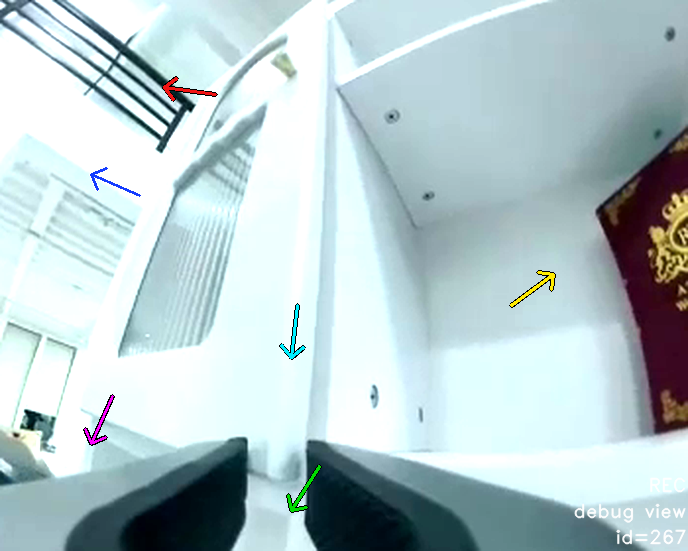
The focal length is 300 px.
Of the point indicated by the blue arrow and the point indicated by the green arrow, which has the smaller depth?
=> Looks like the point indicated by the green arrow.
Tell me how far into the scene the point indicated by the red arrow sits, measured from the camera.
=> Close to 2003 millimeters.
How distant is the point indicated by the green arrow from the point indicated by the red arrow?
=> About 2948 millimeters, straight-line.
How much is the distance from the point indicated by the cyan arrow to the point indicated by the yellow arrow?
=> They're about 342 millimeters apart.
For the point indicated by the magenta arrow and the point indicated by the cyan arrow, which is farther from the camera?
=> It's the point indicated by the magenta arrow.
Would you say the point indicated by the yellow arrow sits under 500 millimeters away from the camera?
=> yes
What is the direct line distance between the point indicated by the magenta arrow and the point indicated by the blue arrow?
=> Estimated: 1652 millimeters.
